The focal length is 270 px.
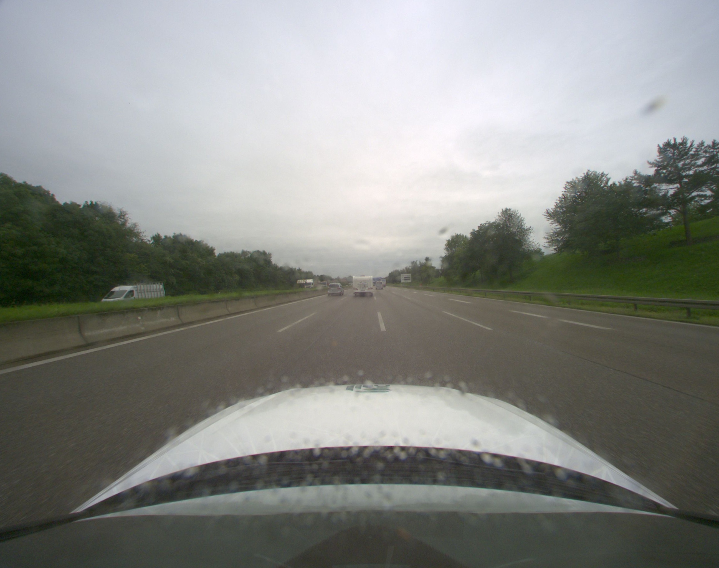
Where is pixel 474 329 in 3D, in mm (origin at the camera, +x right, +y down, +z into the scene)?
(3587, 1518, 8783)

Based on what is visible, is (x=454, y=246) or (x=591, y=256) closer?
(x=591, y=256)

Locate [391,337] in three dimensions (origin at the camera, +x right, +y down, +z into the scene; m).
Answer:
(0.76, 1.54, 7.58)

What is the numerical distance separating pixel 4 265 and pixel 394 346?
1657 inches

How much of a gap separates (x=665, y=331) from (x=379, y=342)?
858 cm

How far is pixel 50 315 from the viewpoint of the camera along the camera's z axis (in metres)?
6.55

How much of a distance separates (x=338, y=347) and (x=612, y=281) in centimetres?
3053

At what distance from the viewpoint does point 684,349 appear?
5831 mm

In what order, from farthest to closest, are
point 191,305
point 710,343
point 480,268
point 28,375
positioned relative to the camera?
point 480,268 > point 191,305 > point 710,343 > point 28,375

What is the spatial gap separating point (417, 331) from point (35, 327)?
9.46 m

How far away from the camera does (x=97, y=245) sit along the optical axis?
37.4 m

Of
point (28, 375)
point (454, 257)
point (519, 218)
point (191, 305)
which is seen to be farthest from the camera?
point (454, 257)

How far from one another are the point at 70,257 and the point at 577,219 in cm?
5886

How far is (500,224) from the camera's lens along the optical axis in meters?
45.7

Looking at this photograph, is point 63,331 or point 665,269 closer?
point 63,331

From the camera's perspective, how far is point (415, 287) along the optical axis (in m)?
75.4

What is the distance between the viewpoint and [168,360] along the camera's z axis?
554 cm

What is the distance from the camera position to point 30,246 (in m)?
29.6

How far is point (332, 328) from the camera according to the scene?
9251 mm

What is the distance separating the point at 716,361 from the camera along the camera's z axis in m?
4.97

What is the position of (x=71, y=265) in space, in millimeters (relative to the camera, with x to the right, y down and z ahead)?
(-36294, -2112, 33294)

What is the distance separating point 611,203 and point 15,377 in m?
40.8

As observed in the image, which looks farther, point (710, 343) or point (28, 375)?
point (710, 343)
